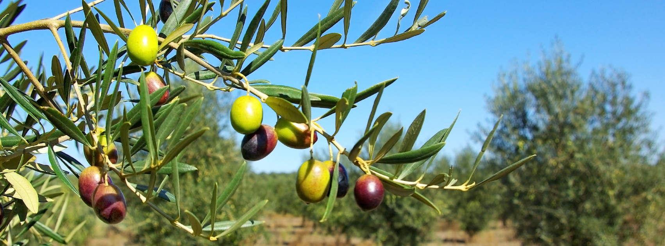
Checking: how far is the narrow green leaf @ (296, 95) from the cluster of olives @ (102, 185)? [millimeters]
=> 106 mm.
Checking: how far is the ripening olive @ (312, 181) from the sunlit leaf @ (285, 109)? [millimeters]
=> 42 mm.
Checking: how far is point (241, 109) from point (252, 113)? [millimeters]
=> 6 mm.
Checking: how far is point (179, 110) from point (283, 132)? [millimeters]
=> 55 mm.
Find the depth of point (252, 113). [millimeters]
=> 285 mm.
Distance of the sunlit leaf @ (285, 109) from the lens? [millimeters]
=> 268 mm.
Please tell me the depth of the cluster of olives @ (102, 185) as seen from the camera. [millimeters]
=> 279 mm.
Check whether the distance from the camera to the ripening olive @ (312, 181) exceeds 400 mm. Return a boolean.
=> False
